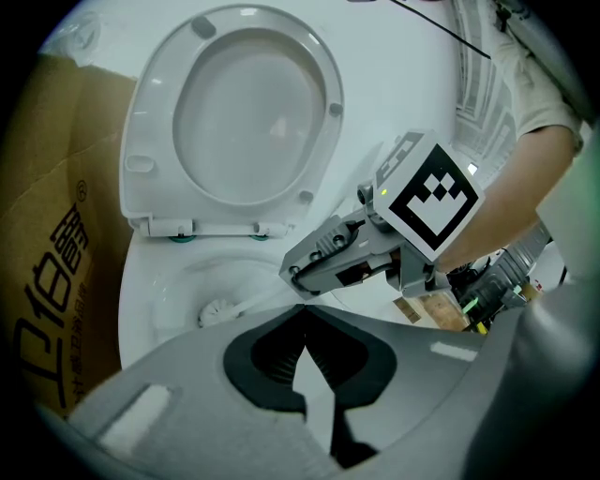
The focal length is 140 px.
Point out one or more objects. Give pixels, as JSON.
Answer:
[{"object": "white toilet", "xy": [151, 291]}]

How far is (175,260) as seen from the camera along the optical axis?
18.6cm

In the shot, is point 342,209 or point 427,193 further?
point 342,209

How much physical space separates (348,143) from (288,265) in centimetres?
69.3

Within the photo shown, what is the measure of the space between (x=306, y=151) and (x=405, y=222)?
25.3cm

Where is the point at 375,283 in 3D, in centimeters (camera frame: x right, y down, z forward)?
(40.8, 25.7, 70.8)

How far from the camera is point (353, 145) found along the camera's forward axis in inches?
24.44

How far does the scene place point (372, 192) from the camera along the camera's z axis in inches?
4.96

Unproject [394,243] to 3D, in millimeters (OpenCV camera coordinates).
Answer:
(66, 4, 90)

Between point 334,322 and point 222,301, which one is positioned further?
point 222,301

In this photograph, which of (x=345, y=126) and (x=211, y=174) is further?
(x=345, y=126)

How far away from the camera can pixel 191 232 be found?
0.21m

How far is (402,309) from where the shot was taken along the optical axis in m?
1.06

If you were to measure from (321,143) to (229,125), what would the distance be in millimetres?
177

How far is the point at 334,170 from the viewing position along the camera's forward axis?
2.190 ft

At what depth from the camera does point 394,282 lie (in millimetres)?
133

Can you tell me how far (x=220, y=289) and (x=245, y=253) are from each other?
11.5cm

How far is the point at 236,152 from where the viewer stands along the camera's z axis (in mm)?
196
